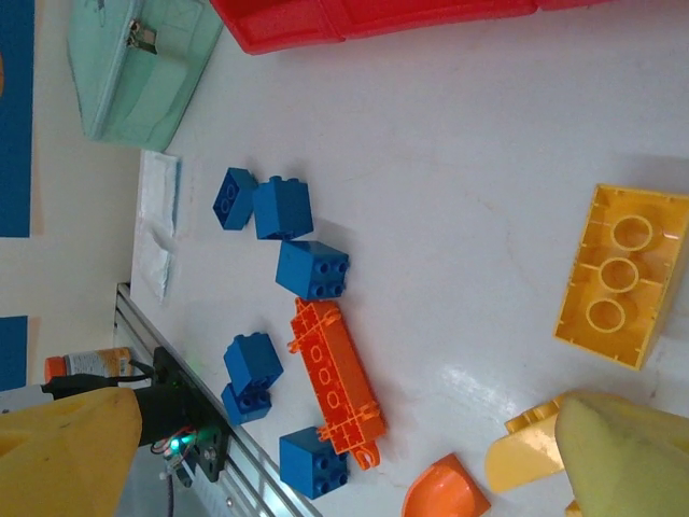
the orange arch at pixel (447,490) / the spot at pixel (228,19) distance: 350 millimeters
straight-line distance the spot at pixel (522,432) to the spot at pixel (160,374): 482 millimeters
the spot at pixel (606,410) depth from viewpoint: 79 millimeters
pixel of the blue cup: not visible
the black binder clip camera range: no black binder clip visible
pixel of the mint green case: (135,75)
